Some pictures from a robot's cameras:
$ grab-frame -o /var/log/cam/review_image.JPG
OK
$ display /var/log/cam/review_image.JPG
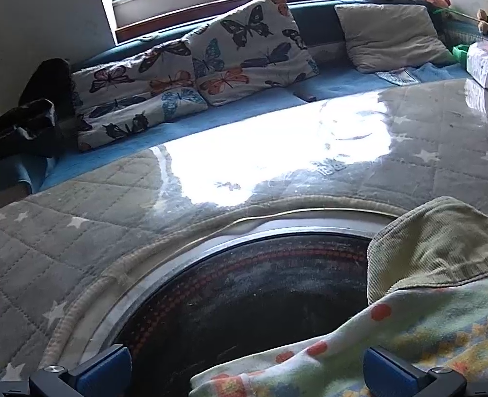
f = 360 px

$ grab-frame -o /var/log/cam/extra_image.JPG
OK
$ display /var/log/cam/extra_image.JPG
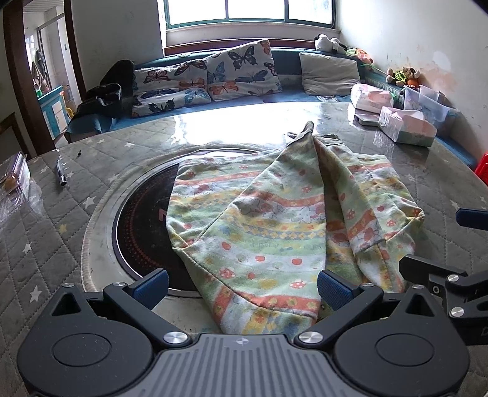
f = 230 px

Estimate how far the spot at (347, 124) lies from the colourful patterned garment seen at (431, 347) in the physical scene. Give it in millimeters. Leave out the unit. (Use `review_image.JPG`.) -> 290
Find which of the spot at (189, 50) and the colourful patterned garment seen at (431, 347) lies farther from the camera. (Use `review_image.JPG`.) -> spot at (189, 50)
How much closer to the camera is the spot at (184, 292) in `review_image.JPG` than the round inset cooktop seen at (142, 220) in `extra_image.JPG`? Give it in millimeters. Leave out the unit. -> 40
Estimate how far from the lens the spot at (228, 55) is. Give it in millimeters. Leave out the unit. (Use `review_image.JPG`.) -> 1624
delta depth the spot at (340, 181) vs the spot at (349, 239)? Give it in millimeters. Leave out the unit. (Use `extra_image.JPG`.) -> 38
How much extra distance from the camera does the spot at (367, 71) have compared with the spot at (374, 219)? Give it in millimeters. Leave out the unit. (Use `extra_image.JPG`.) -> 1606
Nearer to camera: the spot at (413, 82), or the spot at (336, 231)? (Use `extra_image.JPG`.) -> spot at (336, 231)
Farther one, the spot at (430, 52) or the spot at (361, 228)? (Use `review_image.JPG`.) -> spot at (430, 52)
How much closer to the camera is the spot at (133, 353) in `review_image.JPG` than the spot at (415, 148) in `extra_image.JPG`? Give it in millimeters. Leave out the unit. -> 206
